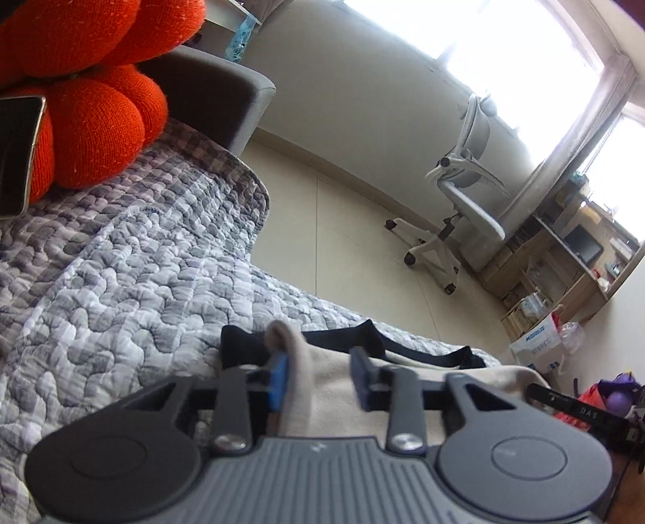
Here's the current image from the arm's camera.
1. Please tell me the depth of the surface at (234, 261) as seen from the camera. Reply in plain English.
The depth is 1.0 ft.
2. what is distance of the surface at (129, 368) to the camera
Reply in plain English.
About 0.5 ft.
3. Judging from the image, how far is the surface at (234, 261) from the surface at (408, 273)? Reply in plain English.
About 4.3 ft.
4. Report the depth value at the surface at (79, 383). Reply in plain English.
It's 0.4 ft away.
5. How far off is the surface at (473, 227) from whoever took this picture? Reply in plain English.
That's 7.0 ft.
6. Find the real distance, not the image one, between the surface at (129, 368) and the surface at (473, 227). Reply in plain English.
They're about 8.0 ft apart.
7. Camera distance of the surface at (408, 273)? Reply in plain English.
It's about 4.9 ft away.
